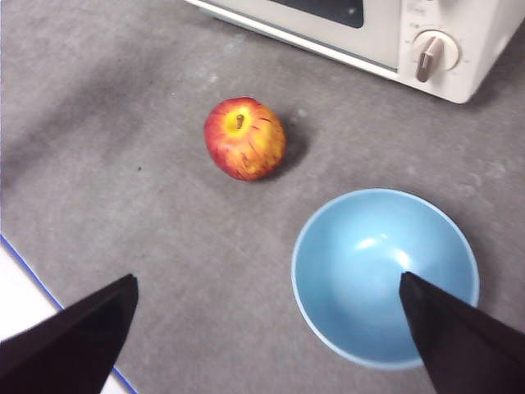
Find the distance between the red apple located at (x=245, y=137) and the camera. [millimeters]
roughly 319 millimeters
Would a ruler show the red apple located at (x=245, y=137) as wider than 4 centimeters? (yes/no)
yes
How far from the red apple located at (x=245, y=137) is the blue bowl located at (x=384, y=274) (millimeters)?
roughly 162 millimeters
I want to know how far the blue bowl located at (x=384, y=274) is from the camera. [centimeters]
roughly 29.9 centimeters
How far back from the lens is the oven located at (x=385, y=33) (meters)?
roughly 0.308 meters
